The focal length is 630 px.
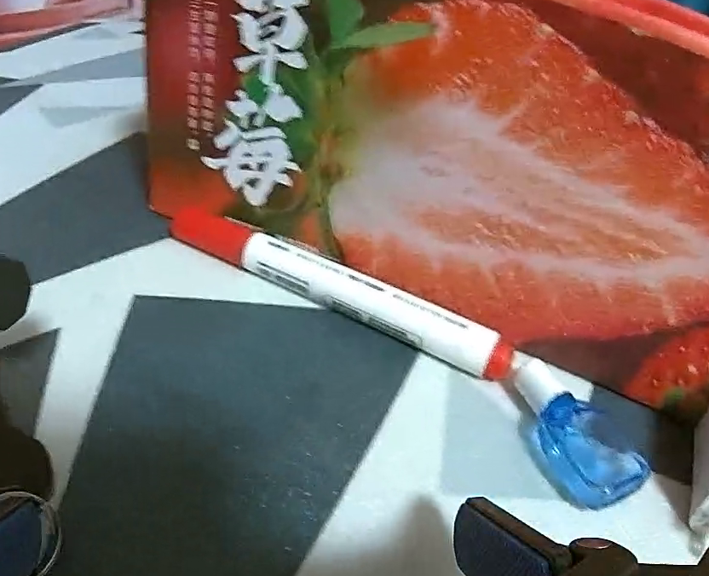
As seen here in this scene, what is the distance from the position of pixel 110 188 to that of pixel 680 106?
249 millimetres

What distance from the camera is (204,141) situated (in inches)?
9.62

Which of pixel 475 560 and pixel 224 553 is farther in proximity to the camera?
pixel 224 553

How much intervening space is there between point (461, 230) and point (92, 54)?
41.6cm

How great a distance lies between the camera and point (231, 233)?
9.70 inches

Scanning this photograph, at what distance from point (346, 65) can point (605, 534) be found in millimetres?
169

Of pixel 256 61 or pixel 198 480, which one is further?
pixel 256 61

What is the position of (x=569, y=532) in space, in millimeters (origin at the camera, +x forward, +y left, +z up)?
(170, -66, -69)

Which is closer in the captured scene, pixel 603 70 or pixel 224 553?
pixel 224 553

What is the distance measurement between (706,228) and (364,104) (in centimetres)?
12.0

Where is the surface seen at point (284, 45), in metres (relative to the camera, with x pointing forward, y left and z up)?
(0.211, 0.022, 0.085)

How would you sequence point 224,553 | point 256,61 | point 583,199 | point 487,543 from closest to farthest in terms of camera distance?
point 487,543 → point 224,553 → point 583,199 → point 256,61

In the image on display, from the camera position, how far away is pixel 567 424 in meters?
0.193

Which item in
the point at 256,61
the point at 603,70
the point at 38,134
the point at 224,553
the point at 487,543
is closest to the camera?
the point at 487,543

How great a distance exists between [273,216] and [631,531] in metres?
0.173

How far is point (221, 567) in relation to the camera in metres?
0.145

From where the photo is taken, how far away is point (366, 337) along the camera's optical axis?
22.8 cm

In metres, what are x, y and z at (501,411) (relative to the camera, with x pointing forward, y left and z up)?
(0.207, -0.050, -0.040)

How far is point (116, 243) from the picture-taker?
254 mm

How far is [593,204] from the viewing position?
0.637 ft

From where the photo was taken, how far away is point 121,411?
18.0 cm

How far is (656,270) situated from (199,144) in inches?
6.96

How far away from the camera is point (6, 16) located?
76.4 cm
